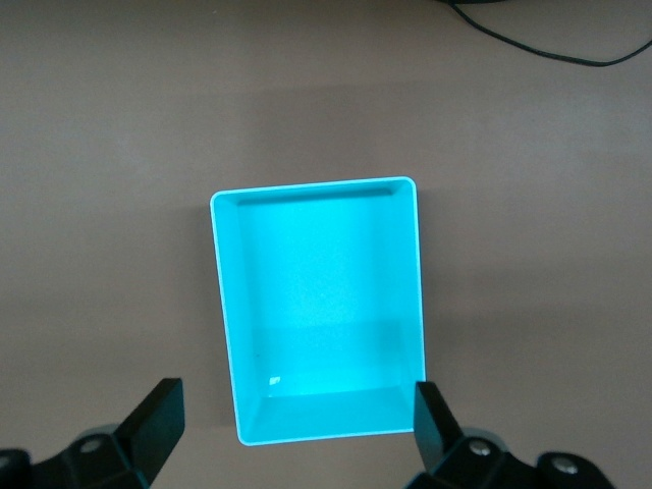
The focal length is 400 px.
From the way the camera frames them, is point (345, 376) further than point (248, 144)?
Yes

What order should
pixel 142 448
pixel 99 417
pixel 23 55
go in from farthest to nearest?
1. pixel 99 417
2. pixel 23 55
3. pixel 142 448

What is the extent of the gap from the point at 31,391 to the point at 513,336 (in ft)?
2.376

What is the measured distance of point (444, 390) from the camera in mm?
590

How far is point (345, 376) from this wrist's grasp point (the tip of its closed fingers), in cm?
44.4

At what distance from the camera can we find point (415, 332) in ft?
1.629

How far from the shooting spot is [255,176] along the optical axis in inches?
21.79

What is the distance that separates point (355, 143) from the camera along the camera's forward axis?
0.550 metres

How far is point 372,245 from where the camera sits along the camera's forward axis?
0.566 meters

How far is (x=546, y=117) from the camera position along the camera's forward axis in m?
0.549

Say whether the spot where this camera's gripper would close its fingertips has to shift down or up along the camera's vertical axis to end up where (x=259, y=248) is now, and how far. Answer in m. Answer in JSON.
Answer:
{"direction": "up", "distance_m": 0.057}

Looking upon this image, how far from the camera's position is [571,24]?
536 mm

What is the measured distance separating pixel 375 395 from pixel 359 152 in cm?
35.0

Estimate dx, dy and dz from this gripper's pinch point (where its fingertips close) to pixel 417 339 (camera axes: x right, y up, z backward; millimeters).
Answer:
(122, -58, -331)

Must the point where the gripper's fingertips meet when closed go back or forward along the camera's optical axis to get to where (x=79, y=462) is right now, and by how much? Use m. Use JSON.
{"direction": "back", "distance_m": 0.065}

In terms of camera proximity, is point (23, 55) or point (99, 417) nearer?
point (23, 55)

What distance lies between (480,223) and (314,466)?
1.451ft

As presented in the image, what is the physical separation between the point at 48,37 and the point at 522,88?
65.2cm

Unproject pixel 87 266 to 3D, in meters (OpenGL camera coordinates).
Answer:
(-0.348, -0.029, -0.564)

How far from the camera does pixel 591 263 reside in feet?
1.878

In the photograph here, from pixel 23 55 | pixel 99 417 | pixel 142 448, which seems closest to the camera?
pixel 142 448

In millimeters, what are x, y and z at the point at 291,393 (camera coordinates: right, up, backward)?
(-55, -221, -588)

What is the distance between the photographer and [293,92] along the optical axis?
54.1 cm

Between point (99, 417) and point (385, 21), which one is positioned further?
point (99, 417)

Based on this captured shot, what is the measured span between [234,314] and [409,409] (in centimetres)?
26.5

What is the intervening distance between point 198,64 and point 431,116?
0.329m

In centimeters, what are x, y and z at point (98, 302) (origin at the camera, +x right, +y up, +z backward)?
(-33.5, -8.2, -57.0)
